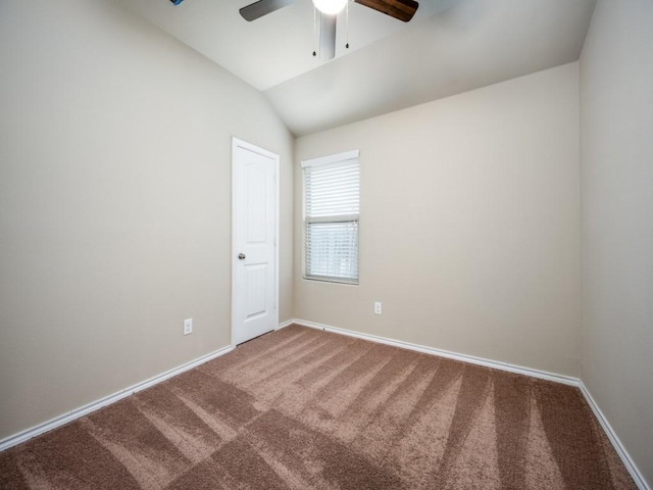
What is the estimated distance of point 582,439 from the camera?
4.65 ft

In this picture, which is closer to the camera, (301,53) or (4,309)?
(4,309)

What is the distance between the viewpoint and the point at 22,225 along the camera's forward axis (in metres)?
1.43

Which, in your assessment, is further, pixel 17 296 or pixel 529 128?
pixel 529 128

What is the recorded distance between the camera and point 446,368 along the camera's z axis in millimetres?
2229

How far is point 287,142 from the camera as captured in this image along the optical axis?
331 cm

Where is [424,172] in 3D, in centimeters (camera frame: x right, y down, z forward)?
(97, -72, 253)

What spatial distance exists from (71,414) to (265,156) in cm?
264

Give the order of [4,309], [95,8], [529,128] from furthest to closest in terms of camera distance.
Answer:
1. [529,128]
2. [95,8]
3. [4,309]

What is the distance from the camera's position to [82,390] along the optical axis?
5.38ft

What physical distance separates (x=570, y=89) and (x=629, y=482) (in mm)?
2431

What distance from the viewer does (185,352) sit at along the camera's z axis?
2.21m

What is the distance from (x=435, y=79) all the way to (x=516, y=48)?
1.91 ft

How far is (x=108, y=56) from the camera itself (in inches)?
68.9

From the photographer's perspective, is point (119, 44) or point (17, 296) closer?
point (17, 296)

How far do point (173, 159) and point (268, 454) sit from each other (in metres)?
2.18

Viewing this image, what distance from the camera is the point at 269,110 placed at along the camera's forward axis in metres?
3.02

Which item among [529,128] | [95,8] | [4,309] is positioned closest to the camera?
[4,309]

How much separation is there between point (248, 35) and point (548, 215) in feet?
9.20

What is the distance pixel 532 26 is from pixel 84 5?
9.80 feet

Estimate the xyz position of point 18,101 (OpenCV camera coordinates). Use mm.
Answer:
(-1693, -789, 1417)

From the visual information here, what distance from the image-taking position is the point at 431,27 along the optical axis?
6.40ft

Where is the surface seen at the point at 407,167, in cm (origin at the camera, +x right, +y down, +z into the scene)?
(83, -79, 262)
